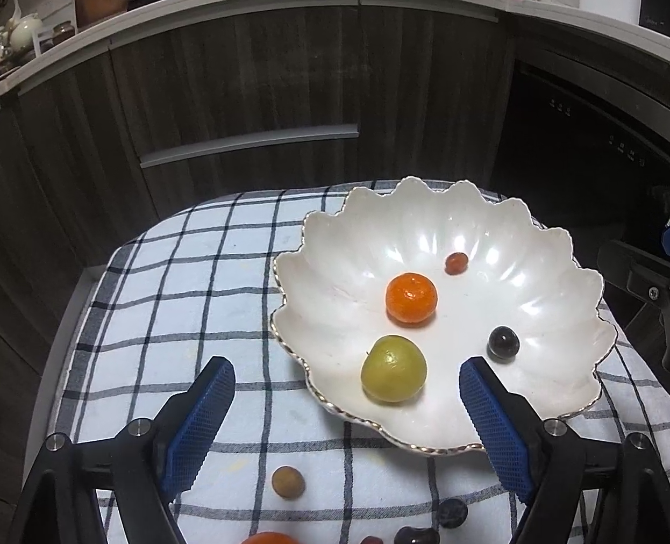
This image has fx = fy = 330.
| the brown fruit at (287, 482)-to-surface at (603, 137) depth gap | 9.6 inches |
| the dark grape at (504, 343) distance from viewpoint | 9.6 inches |
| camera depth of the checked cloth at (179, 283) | 13.1 inches |
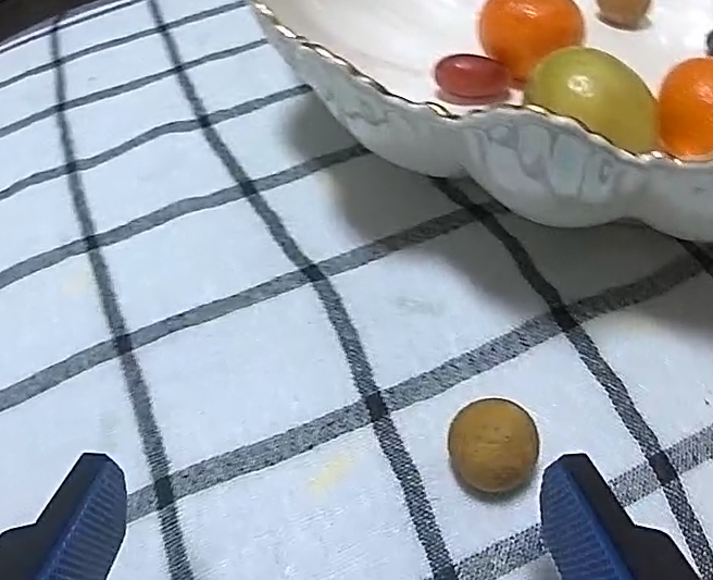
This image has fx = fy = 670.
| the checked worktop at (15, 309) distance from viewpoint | 8.2 inches |
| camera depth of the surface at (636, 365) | 7.0 inches |
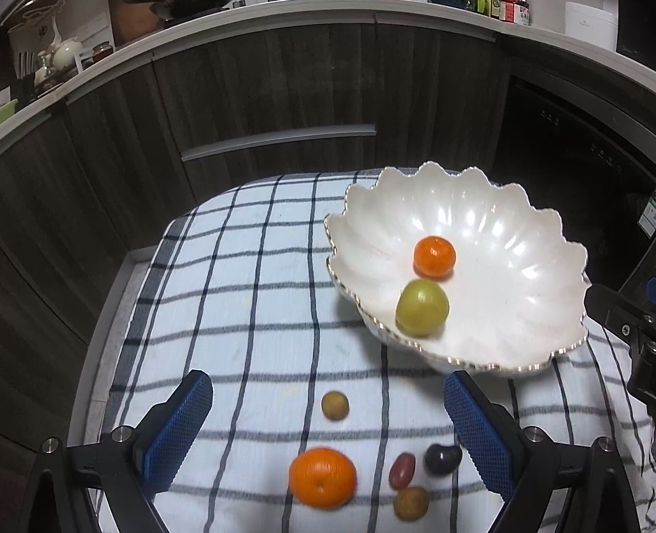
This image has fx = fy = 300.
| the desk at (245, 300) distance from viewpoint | 11.9 inches |
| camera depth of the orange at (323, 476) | 6.0 inches |
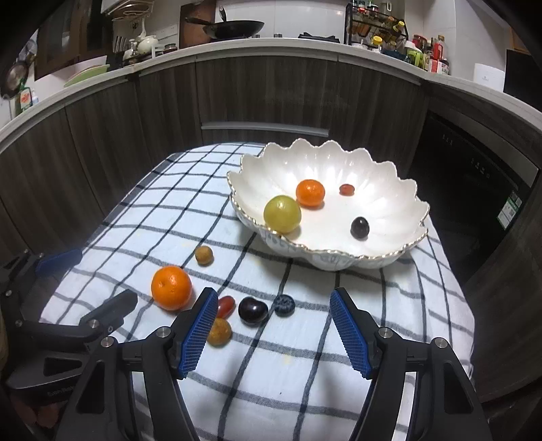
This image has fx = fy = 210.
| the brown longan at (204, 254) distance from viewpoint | 9.4 inches |
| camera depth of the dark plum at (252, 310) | 7.3 inches |
